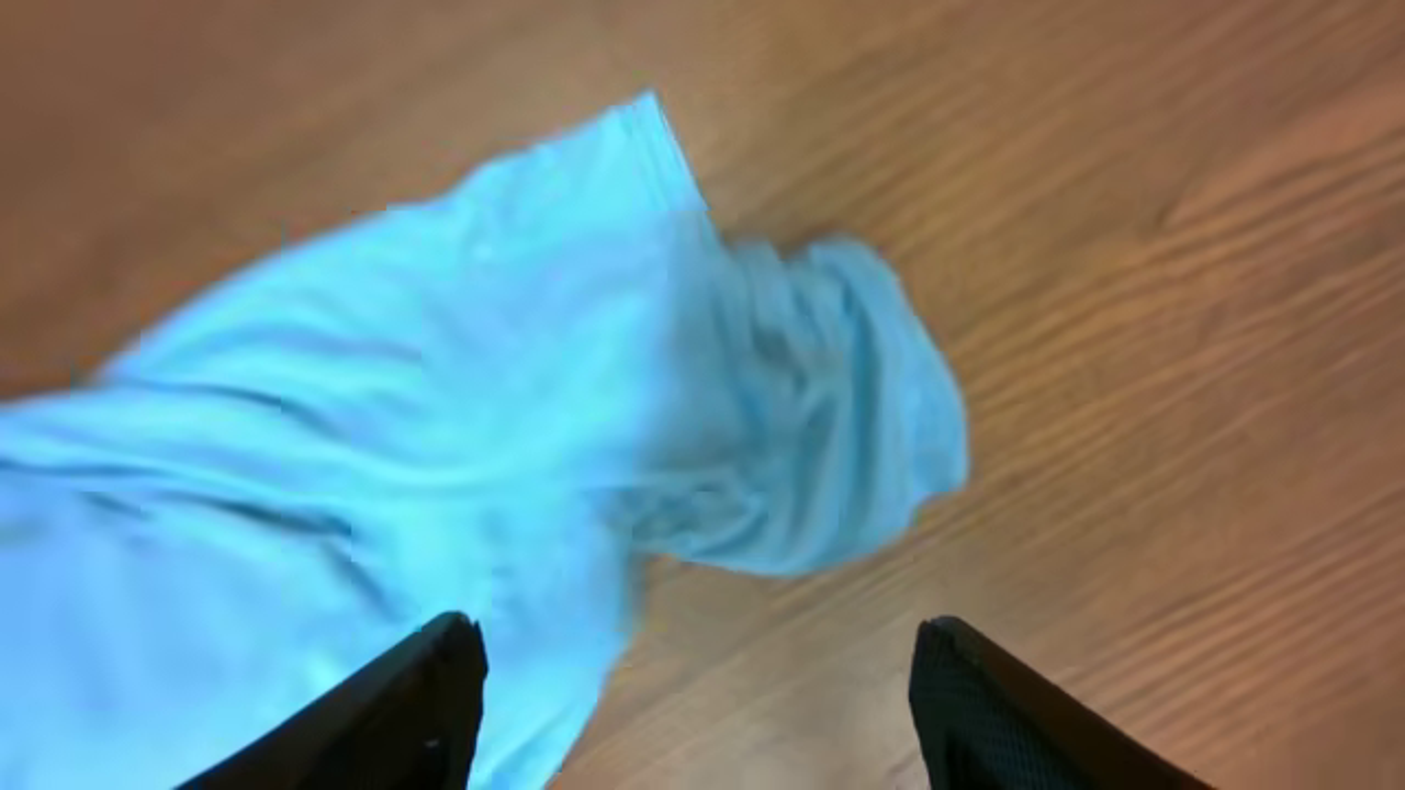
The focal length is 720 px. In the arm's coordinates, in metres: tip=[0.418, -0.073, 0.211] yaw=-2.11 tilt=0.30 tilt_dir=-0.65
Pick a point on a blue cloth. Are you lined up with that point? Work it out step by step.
Blue cloth: at (519, 391)
Going straight down, the gripper lands at: (680, 409)
Error right in the picture: about -0.070 m
Error up in the picture: about 0.007 m
Picture right, in the arm's axes = (cos(yaw), sin(yaw)) = (cos(-2.11), sin(-2.11)) = (-0.513, -0.858)
Picture up, in the arm's axes = (-sin(yaw), cos(yaw)) = (0.858, -0.513)
Move = error right * picture right + error up * picture up = -0.070 * (-0.513, -0.858) + 0.007 * (0.858, -0.513) = (0.042, 0.056) m
New position = tip + move = (0.418, -0.073) + (0.042, 0.056) = (0.460, -0.017) m
Length of the move = sqrt(0.042^2 + 0.056^2) = 0.070 m
Lined up (within 0.02 m)? 0.070 >= 0.02, so no
